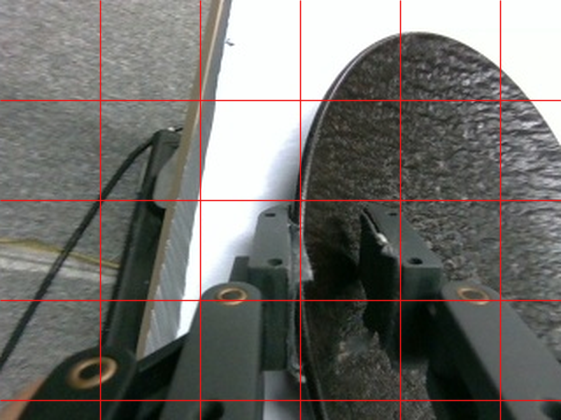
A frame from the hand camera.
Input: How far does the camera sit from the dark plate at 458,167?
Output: 16.5 centimeters
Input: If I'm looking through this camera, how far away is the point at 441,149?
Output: 16.0 centimeters
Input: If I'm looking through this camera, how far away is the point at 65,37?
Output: 60.8 centimeters
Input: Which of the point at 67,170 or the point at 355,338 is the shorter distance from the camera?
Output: the point at 355,338
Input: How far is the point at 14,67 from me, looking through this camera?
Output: 55.9 centimeters
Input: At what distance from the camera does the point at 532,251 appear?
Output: 17.8 centimeters
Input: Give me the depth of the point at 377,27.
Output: 18.9 centimeters
